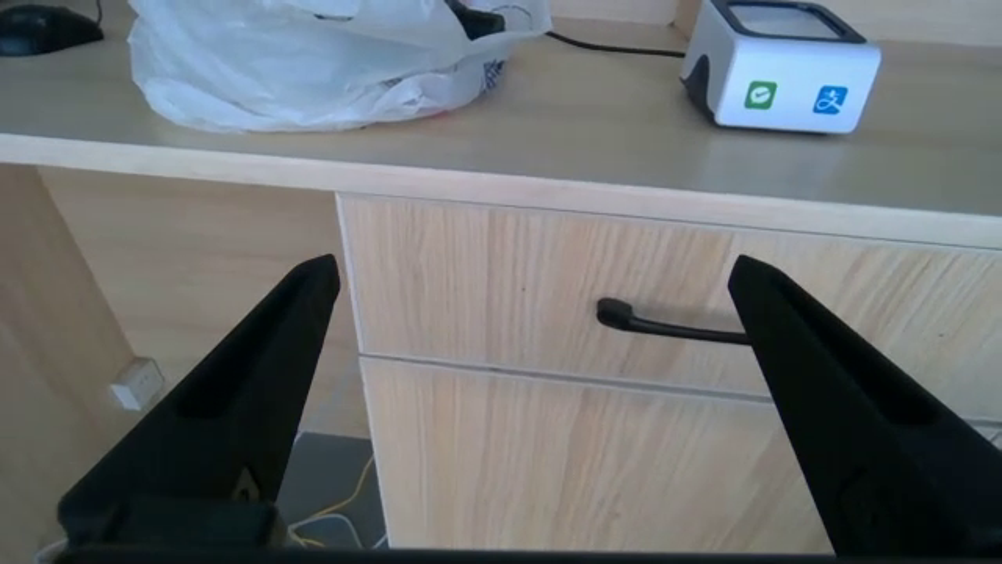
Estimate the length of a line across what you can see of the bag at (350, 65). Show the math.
Physical size ≈ 23.9 cm
Edges: (132, 65), (503, 65)
Size in the image = 503 - 132 = 371 px
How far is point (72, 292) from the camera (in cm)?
95.2
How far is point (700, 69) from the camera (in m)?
0.372
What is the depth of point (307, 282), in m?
0.117
